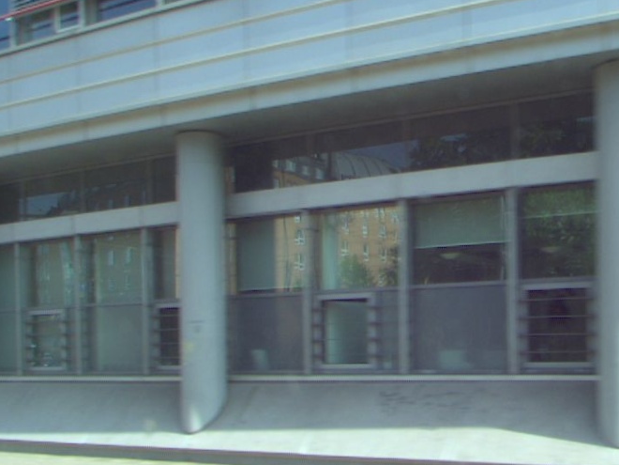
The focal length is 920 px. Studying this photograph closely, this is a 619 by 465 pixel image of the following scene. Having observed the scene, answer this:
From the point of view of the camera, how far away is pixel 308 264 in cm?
1256

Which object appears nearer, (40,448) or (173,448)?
(173,448)

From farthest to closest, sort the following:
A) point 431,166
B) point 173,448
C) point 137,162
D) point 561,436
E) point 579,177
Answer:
point 137,162 → point 173,448 → point 431,166 → point 579,177 → point 561,436

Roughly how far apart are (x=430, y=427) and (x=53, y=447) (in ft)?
20.9

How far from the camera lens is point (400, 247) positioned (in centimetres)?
1447

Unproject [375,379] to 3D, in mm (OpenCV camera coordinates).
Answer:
(848, 1791, 11671)

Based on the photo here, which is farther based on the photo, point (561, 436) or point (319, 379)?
point (319, 379)

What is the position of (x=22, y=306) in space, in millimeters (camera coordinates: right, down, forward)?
(-4742, 1234, 16212)

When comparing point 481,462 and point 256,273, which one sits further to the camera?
point 256,273

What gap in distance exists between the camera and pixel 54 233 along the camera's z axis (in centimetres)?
1564

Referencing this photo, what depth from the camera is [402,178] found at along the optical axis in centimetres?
1177

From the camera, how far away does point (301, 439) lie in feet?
37.7

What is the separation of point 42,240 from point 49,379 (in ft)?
7.36

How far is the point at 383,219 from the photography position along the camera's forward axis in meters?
13.3

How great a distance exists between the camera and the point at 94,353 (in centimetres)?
1523

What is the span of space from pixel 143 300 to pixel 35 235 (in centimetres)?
260

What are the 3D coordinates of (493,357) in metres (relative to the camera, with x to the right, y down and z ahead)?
(2.26, 1.45, 11.01)

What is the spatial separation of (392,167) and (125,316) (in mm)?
5356

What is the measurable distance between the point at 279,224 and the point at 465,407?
4135mm

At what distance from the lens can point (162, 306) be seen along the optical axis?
14343 mm

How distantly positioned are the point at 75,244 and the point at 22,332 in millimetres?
1675

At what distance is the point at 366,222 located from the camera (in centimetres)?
1372

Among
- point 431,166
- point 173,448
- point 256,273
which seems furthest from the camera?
point 256,273
